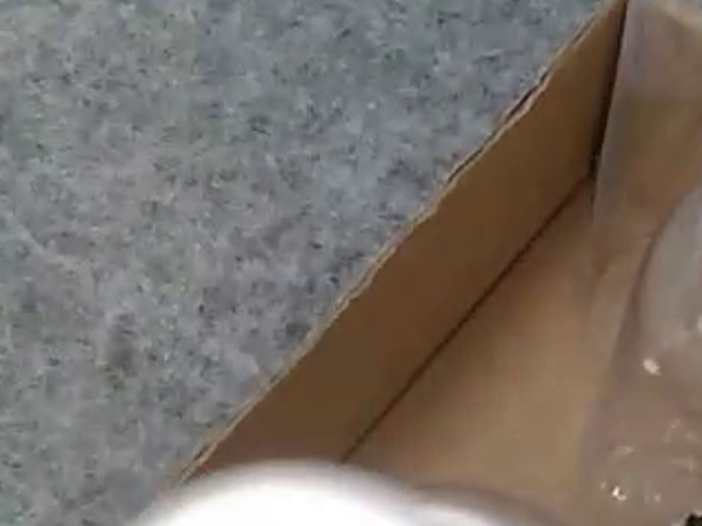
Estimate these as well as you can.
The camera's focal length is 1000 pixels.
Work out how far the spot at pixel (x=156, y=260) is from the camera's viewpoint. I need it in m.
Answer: Looks like 0.284 m.
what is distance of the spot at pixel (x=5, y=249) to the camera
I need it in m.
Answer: I'd estimate 0.288 m.
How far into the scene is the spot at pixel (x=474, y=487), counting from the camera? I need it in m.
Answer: The spot at pixel (x=474, y=487) sits about 0.247 m away.
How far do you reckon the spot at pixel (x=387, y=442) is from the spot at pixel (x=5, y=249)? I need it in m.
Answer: That's roughly 0.121 m.
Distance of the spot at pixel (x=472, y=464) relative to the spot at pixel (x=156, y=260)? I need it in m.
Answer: 0.105 m or so.
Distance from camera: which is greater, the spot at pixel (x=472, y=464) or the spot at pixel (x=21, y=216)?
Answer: The spot at pixel (x=21, y=216) lies farther out.
